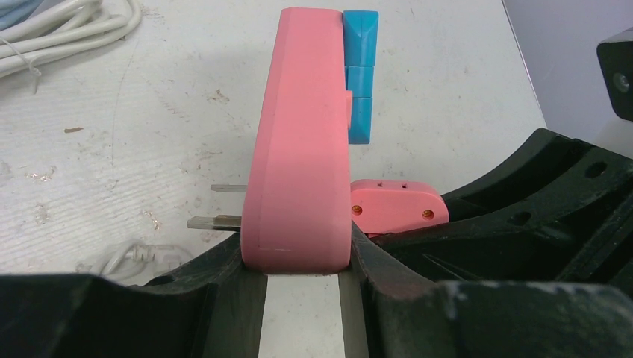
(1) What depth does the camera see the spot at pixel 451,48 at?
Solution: around 509 millimetres
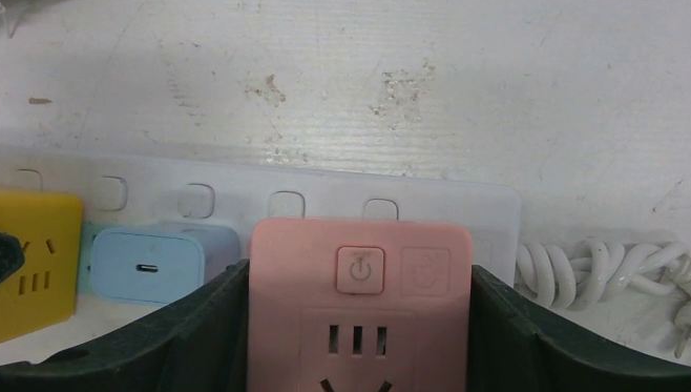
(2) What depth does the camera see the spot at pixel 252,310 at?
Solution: around 119 millimetres
